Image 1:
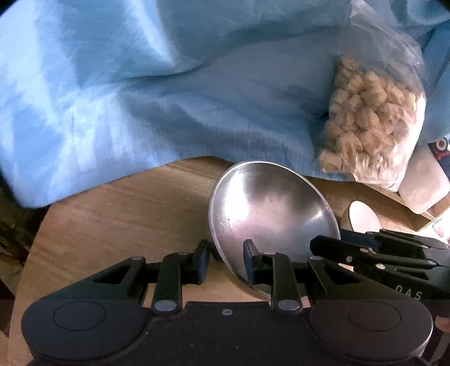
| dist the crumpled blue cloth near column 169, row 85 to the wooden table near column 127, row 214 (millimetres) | 143 |
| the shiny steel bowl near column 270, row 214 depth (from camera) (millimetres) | 187 |
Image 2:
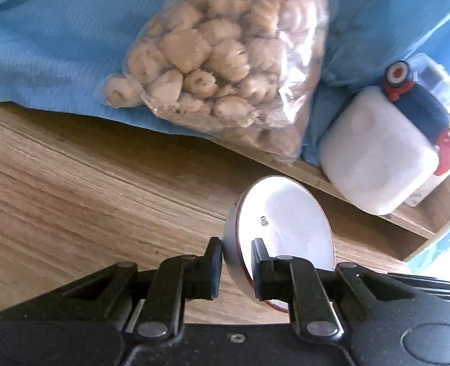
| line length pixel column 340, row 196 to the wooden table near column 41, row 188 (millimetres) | 279 |
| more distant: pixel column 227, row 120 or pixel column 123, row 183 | pixel column 123, row 183 |
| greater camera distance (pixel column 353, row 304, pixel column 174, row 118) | pixel column 174, row 118 |
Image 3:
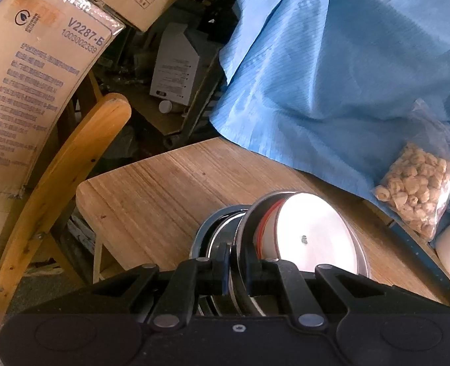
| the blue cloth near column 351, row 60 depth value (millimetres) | 345 |
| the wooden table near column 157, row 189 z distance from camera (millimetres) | 242 |
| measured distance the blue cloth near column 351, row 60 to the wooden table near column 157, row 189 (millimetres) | 371 |
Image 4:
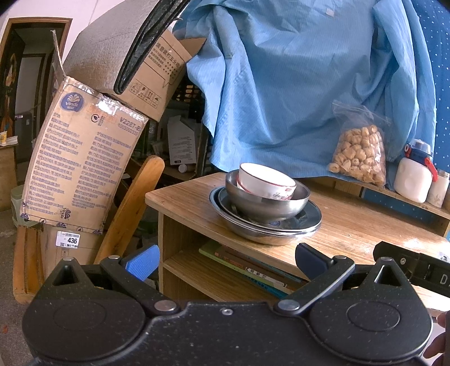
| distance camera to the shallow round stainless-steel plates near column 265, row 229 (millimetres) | 239 |
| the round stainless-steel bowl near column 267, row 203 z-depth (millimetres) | 263 |
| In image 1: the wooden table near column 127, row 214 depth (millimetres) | 185 |
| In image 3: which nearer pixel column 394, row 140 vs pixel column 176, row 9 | pixel column 394, row 140 |
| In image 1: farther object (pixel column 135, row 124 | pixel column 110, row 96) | pixel column 135, row 124 |
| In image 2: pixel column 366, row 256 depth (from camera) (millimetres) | 339 |
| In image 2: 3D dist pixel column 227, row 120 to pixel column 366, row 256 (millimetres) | 273 |
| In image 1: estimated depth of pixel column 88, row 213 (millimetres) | 170 |
